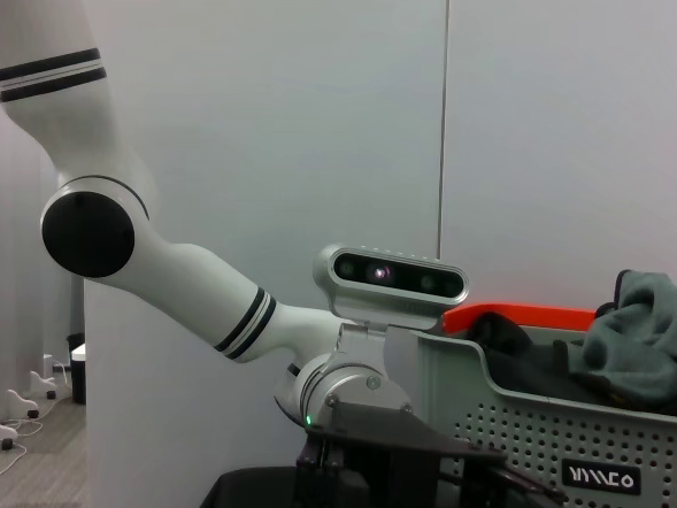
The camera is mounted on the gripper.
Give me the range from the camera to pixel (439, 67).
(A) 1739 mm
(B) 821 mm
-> B
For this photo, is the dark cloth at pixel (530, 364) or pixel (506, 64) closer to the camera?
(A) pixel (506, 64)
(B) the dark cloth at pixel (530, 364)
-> B
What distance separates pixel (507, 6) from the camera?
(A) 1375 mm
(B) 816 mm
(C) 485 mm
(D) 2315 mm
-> B
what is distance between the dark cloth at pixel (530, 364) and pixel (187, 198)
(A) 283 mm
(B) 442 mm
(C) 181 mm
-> B
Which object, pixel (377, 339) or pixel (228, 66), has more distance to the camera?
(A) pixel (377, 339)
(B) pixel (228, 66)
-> B
